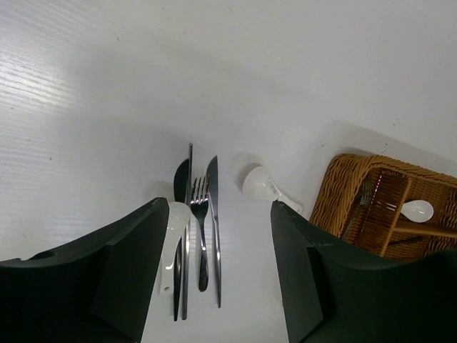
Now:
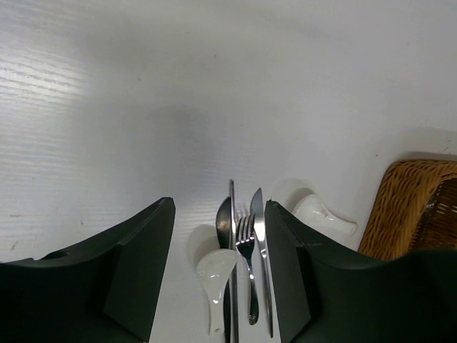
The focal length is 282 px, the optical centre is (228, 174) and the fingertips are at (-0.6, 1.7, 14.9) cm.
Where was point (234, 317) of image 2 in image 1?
[184, 279]
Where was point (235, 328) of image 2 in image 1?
[185, 292]
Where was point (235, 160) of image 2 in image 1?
[195, 129]
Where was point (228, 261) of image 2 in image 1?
[182, 216]
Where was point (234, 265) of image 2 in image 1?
[187, 222]
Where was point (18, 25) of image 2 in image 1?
out of view
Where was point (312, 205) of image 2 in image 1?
[262, 178]
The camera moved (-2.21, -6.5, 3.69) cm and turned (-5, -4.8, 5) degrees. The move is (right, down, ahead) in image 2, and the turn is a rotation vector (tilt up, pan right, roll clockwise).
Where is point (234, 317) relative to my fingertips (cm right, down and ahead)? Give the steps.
In image 1: (184, 279)
Lens distortion: small
Corrected for the turn = (184, 279) rotated by (5, 4.8, -5) degrees = (217, 253)
Shift in y = 253 - 317 = -64 px
Pixels from centre = 253 - 174 = 79 px
Depth = (focal length * move down - pixels from centre * move ahead) / shift = (282 * (-6.5) - 79 * 3.69) / (-64) = (-1833 - 291.51) / (-64) = -2124.51 / (-64) = 33.2 cm
Right of the camera ≈ 0.7 cm
Down from the camera ≈ 17.1 cm
Offset = (right, down, depth) - fingertips = (0.7, 17.1, 33.2) - (-0.6, 1.7, 14.9) = (1.3, 15.4, 18.3) cm
Between the fingers? no
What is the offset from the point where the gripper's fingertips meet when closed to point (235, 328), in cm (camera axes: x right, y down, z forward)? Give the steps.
In image 1: (185, 292)
Lens distortion: small
Corrected for the turn = (185, 292) rotated by (5, 4.8, -5) degrees = (219, 265)
Shift in y = 265 - 328 = -63 px
Pixels from centre = 265 - 174 = 91 px
Depth = (focal length * move down - pixels from centre * move ahead) / shift = (282 * (-6.5) - 91 * 3.69) / (-63) = (-1833 - 335.79) / (-63) = -2168.79 / (-63) = 34.4 cm
Right of the camera ≈ 0.9 cm
Down from the camera ≈ 19.0 cm
Offset = (right, down, depth) - fingertips = (0.9, 19.0, 34.4) - (-0.6, 1.7, 14.9) = (1.5, 17.3, 19.5) cm
Between the fingers? no
